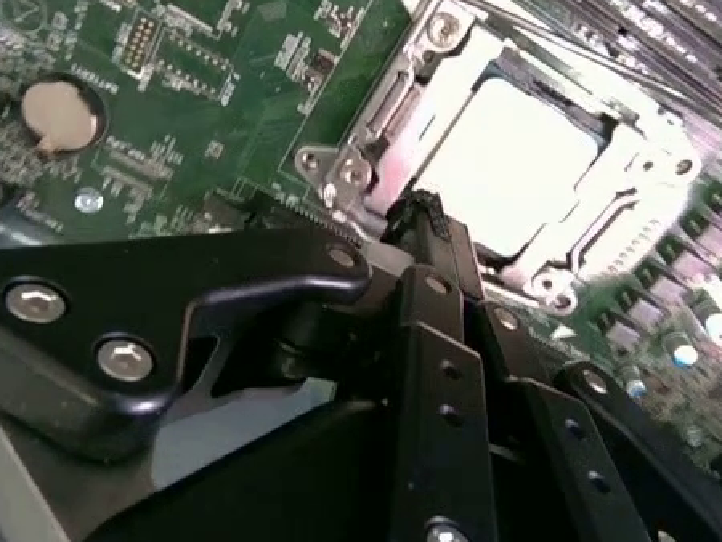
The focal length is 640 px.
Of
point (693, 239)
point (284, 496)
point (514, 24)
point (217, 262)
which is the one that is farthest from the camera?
point (693, 239)

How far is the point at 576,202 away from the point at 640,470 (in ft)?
0.33

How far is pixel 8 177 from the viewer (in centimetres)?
19.6

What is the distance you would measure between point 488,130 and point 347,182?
0.04 meters

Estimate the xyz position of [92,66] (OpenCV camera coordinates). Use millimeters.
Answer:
(-74, -56, 178)

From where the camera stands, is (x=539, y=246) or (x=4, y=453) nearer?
(x=4, y=453)

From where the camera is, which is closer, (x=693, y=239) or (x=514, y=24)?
(x=514, y=24)

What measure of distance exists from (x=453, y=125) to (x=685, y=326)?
111 millimetres

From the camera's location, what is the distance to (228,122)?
18.4cm

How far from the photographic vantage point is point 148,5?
169 millimetres

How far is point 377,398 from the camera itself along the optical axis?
0.09m

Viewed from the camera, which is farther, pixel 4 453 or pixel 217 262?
pixel 217 262

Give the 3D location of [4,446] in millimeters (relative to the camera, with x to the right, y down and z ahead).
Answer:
(-40, 20, 71)

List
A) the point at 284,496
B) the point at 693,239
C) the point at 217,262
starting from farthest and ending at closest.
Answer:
1. the point at 693,239
2. the point at 217,262
3. the point at 284,496

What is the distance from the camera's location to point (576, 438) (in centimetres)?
9.1

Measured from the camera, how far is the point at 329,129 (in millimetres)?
184

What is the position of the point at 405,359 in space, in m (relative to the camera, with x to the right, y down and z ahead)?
(0.007, 0.013, 0.093)

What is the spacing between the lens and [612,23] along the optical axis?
164 millimetres

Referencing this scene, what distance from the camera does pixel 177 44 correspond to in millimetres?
174

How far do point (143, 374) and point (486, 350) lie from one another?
0.209 feet

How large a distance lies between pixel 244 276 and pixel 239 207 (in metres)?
0.10

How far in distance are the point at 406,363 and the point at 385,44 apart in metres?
0.11

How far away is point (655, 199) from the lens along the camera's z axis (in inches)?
7.42
